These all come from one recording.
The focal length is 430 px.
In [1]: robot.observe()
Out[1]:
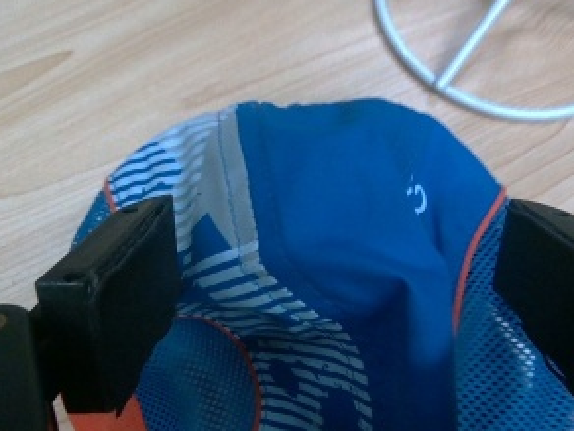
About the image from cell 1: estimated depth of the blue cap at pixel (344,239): 8.0 cm
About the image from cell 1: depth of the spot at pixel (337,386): 10.6 cm
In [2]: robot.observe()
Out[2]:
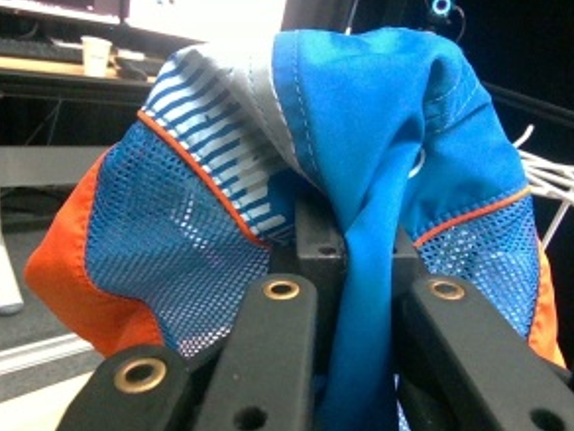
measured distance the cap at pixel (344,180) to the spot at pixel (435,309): 3.4 cm
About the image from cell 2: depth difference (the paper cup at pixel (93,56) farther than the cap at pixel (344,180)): 105.3 cm
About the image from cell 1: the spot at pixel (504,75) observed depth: 20.0 cm
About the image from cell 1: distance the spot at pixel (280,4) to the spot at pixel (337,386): 18.2 cm
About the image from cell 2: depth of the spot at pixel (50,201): 194.7 cm
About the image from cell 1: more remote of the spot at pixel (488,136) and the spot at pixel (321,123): the spot at pixel (488,136)
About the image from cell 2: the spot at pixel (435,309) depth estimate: 6.9 cm
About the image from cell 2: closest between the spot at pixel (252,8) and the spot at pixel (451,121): the spot at pixel (451,121)
